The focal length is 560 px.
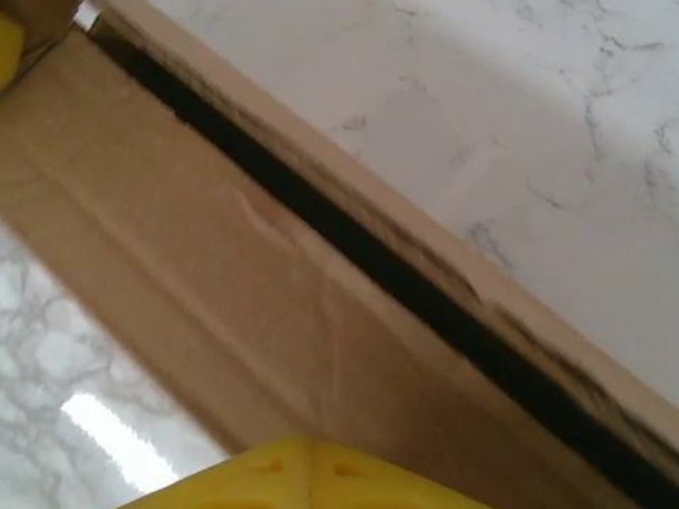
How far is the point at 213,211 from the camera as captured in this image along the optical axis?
0.423ft

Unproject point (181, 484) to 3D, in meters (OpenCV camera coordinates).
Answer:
(-0.021, 0.030, 0.072)

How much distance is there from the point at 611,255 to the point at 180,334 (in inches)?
8.79

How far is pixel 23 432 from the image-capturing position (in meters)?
0.279

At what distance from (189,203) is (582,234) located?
21.2cm

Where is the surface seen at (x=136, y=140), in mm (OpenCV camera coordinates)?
(-50, -28, 134)

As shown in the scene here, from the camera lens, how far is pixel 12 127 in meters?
0.136

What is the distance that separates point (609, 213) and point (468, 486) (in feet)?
0.679

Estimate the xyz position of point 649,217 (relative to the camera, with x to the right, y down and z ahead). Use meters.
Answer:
(0.148, -0.018, 0.276)

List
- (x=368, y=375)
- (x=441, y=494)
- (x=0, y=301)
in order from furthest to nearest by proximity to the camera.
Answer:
(x=0, y=301)
(x=368, y=375)
(x=441, y=494)

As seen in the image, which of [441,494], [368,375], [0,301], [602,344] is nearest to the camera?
[441,494]

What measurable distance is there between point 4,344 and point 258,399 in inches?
9.32

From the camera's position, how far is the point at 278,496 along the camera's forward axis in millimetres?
70

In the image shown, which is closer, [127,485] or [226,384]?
[226,384]

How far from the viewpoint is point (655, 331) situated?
0.868 feet

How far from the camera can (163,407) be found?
27.6cm

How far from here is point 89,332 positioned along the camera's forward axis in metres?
0.288

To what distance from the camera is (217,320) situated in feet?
0.406

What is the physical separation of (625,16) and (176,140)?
0.268m

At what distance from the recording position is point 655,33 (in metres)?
0.295

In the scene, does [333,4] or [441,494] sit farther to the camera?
[333,4]

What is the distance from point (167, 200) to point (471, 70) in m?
0.219

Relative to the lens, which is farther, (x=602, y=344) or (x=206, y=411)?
(x=602, y=344)
